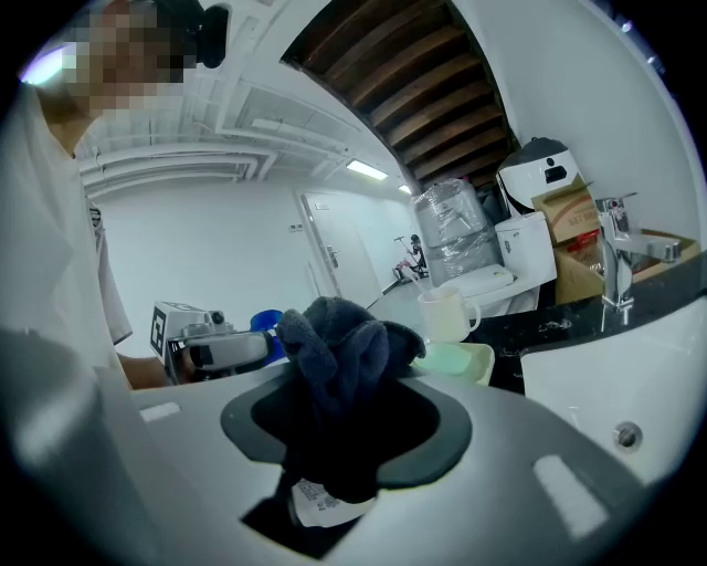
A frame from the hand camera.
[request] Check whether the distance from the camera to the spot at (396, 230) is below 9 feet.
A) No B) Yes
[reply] A)
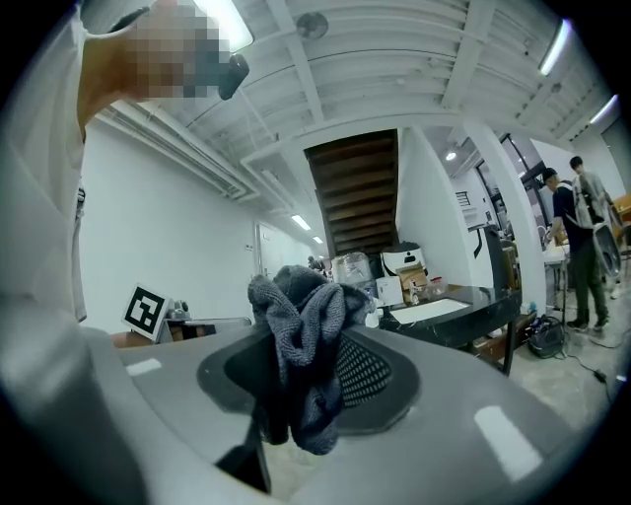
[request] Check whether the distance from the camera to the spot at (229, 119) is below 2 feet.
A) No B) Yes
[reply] A)
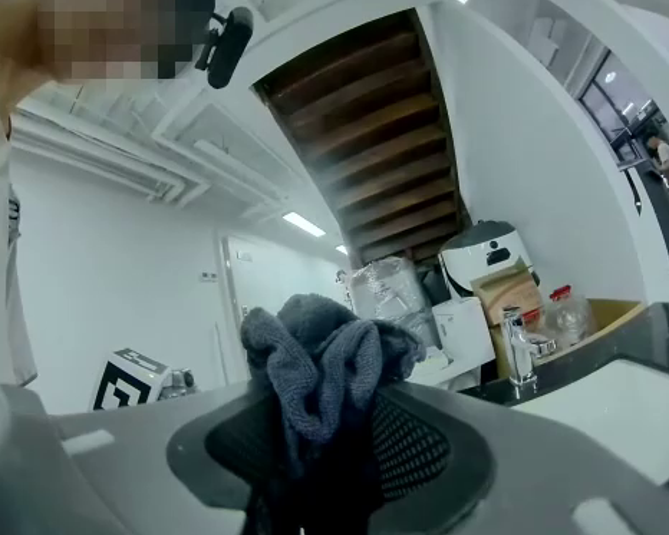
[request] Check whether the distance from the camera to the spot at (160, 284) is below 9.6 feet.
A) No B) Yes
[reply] B)
